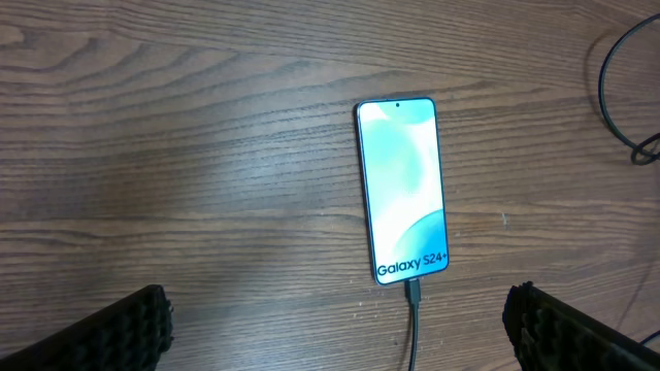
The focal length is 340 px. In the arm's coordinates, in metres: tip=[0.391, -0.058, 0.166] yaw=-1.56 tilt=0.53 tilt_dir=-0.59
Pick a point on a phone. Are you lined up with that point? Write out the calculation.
Phone: pixel (397, 130)
Going straight down, the gripper lands at: (257, 223)
Error right in the image ≈ 0.114 m
Error up in the image ≈ 0.077 m
Image right, in the arm's axes = (cos(yaw), sin(yaw)) = (cos(-1.56), sin(-1.56)) = (0.011, -1.000)
Image up, in the arm's axes = (-sin(yaw), cos(yaw)) = (1.000, 0.011)
Move = error right × image right + error up × image up = 0.114 × (0.011, -1.000) + 0.077 × (1.000, 0.011) = (0.078, -0.113) m
New position = tip + move = (0.391, -0.058) + (0.078, -0.113) = (0.469, -0.171) m
Distance to move = √(0.078² + (-0.113)²) = 0.137 m
Lined up (within 0.02 m)? 0.137 ≥ 0.02, so no
